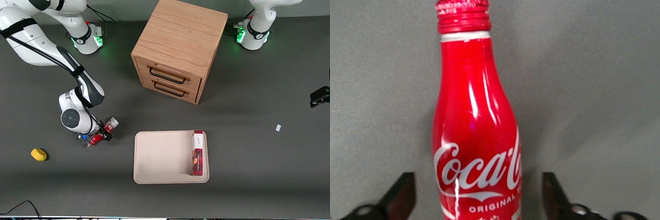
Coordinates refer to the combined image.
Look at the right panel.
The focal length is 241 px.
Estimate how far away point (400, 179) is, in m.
0.130
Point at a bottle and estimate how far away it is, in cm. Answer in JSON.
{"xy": [476, 134], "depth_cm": 11.7}
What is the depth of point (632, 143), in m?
0.178
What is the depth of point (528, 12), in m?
0.151
